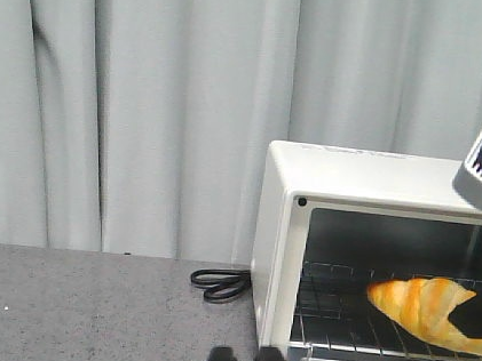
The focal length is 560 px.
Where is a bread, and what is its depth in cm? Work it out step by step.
Pixel: (419, 304)
Edges: (434, 344), (455, 282)
Size in pixels = √((455 - 434)² + (344 - 282)²) = 65 px
Real size ≈ 5.9 cm
Depth = focal length · real size / size in pixels = 560 · 5.9 / 65 = 50.8 cm
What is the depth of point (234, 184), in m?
0.777
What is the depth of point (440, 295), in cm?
50.1
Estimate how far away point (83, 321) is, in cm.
61.4
